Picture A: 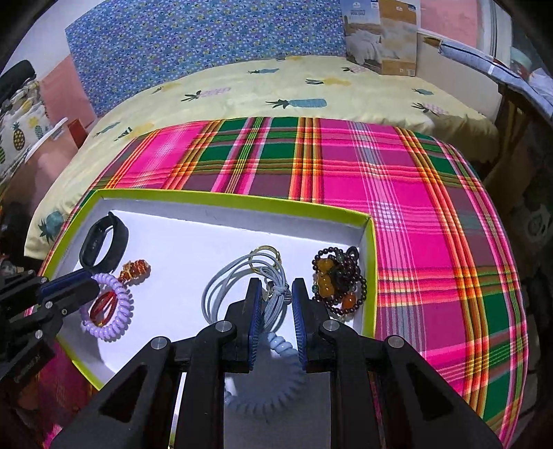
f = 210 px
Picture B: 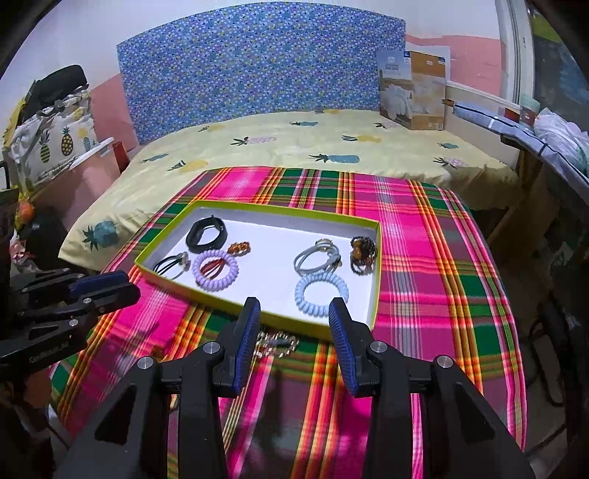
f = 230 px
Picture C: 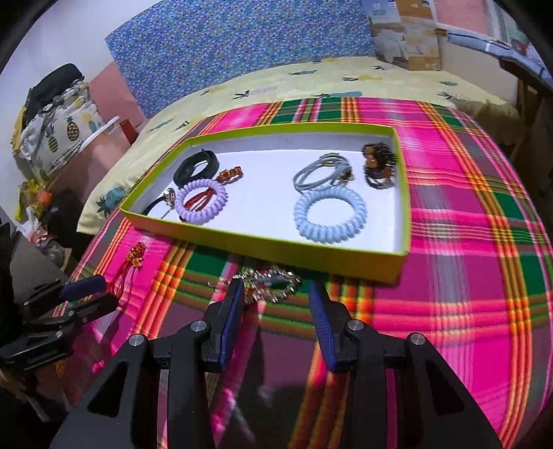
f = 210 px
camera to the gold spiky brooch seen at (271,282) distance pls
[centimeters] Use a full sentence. The photo places the gold spiky brooch seen at (271,282) at a depth of 13.7 centimeters.
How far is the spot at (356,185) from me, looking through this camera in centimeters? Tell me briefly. The depth of the spot at (356,185) is 17.2 centimeters.
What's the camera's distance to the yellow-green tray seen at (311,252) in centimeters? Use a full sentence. The yellow-green tray seen at (311,252) sits 11.3 centimeters from the camera.
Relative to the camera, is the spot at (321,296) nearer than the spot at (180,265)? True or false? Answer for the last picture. True.
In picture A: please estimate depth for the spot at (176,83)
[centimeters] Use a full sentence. The spot at (176,83) has a depth from the camera of 86.4 centimeters.
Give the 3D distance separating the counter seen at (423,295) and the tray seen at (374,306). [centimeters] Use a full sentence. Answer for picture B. A straight line from the counter seen at (423,295) to the tray seen at (374,306) would be 8.0 centimeters long.
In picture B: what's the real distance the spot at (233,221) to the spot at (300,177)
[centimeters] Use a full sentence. The distance separating the spot at (233,221) and the spot at (300,177) is roughly 17.3 centimeters.
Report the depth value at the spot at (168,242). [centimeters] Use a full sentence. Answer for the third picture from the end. In camera coordinates, the spot at (168,242) has a depth of 16.1 centimeters.
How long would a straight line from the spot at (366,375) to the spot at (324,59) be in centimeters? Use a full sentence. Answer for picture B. The Euclidean distance from the spot at (366,375) to the spot at (324,59) measures 160.4 centimeters.
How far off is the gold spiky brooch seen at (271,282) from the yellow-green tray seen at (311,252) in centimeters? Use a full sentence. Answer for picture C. In the real scene, the yellow-green tray seen at (311,252) and the gold spiky brooch seen at (271,282) are separated by 3.9 centimeters, point to point.
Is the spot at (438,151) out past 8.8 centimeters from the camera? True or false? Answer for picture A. True.
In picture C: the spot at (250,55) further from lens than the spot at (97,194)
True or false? True.
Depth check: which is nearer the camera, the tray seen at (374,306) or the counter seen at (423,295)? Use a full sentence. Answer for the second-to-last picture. Depth-wise, of the tray seen at (374,306) and the counter seen at (423,295), the nearer is the tray.
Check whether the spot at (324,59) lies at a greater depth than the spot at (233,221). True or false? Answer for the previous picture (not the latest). True.
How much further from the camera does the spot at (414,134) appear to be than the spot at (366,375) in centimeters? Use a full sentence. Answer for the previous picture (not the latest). The spot at (414,134) is more remote from the camera than the spot at (366,375) by 93.6 centimeters.
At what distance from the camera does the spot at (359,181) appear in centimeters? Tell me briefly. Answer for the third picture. The spot at (359,181) sits 17.4 centimeters from the camera.
